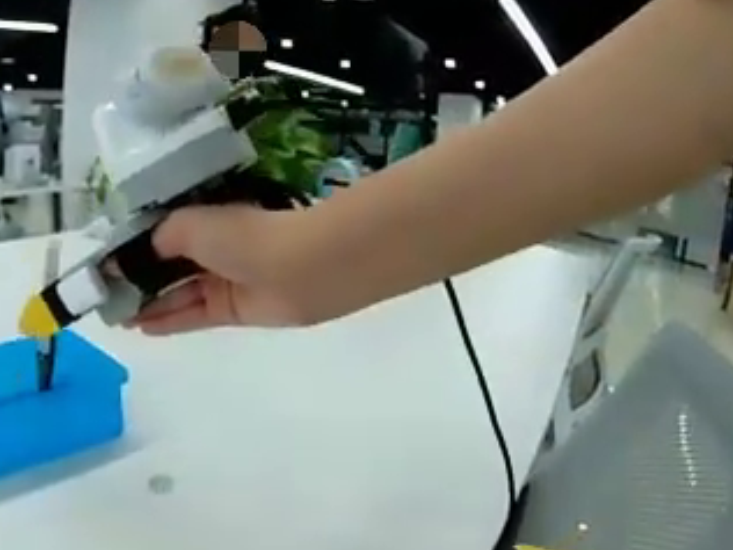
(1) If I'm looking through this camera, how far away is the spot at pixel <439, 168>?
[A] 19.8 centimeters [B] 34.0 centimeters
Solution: [A] 19.8 centimeters
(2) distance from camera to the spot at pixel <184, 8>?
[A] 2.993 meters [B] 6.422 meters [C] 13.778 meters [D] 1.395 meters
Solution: [A] 2.993 meters
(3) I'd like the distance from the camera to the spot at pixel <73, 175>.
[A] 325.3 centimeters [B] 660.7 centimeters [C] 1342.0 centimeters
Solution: [A] 325.3 centimeters
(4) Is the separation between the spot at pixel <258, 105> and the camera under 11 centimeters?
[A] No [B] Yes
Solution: [A] No
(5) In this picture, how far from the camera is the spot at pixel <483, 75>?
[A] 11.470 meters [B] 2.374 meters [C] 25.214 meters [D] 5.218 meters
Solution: [D] 5.218 meters
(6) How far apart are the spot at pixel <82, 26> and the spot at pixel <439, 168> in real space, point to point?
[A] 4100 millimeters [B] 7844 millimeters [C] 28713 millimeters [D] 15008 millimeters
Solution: [A] 4100 millimeters
